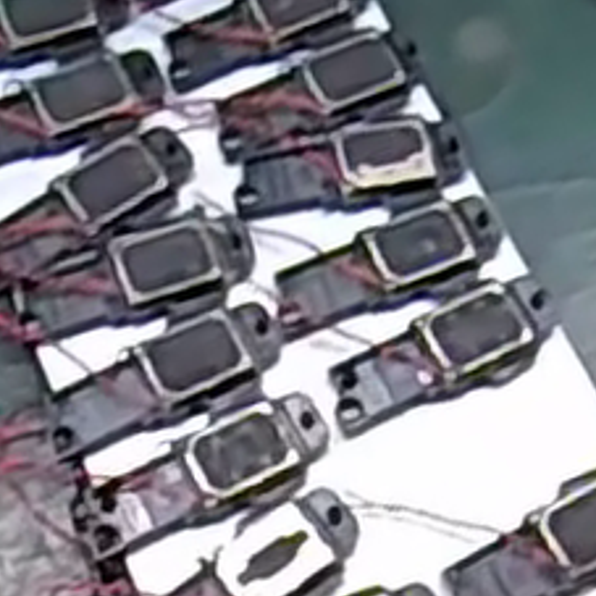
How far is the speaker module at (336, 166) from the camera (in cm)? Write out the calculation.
Opposite edges: (239, 184), (461, 152)
Real size ≈ 3.8 cm
Size in pixels = √((461 - 239)² + (184 - 152)²) = 224 px
Focal length ≈ 1730 px
Depth = focal length · real size / size in pixels = 1730 · 3.8 / 224 = 29.3 cm
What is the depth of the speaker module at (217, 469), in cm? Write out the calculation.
Opposite edges: (81, 543), (321, 415)
Real size ≈ 4.2 cm
Size in pixels = √((321 - 81)² + (543 - 415)²) = 272 px
Depth = focal length · real size / size in pixels = 1730 · 4.2 / 272 = 26.7 cm
